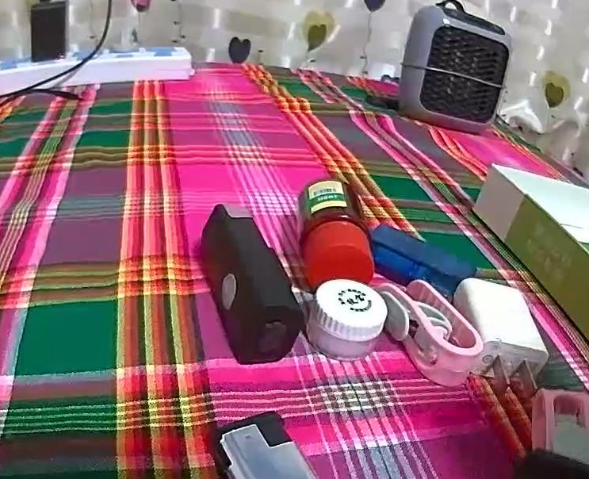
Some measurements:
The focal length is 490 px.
Operator: The point at (47,306) vs the point at (65,152): is the first one farther from the camera?
Robot: No.
Operator: What's the distance from my viewpoint to the point at (486,370)? Tell me briefly.
Robot: It's about 17.7 centimetres away.
Operator: Give the 3D distance separating the point at (400,285) and the point at (506,303). Tell me briefly.
Robot: approx 5.0 centimetres
